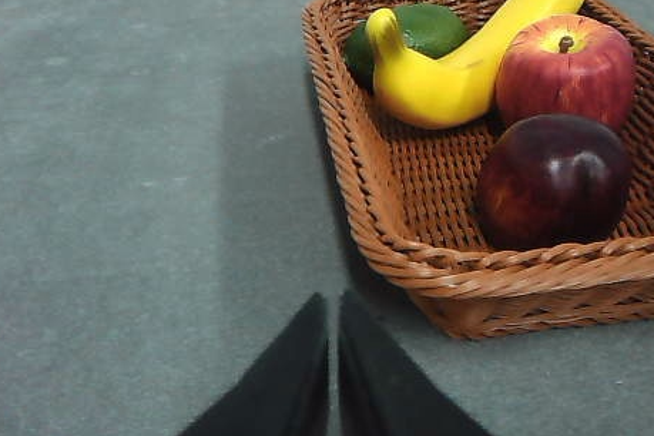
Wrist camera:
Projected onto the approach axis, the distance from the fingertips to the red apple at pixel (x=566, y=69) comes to 21.0 centimetres.
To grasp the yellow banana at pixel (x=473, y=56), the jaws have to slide right.
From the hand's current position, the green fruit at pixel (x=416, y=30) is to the right.
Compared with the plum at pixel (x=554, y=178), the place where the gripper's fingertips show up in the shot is lower.
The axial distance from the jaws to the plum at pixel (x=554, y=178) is 13.5 centimetres.
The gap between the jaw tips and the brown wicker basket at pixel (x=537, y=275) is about 11.0 centimetres.
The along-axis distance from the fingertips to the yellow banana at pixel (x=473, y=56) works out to 26.8 centimetres.
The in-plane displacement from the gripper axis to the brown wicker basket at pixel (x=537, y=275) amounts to 6.5 centimetres right and 4.0 centimetres down.
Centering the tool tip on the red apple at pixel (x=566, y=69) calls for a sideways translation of 11.4 centimetres right.
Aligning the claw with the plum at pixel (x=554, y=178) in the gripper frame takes 8.7 centimetres right and 2.9 centimetres down.
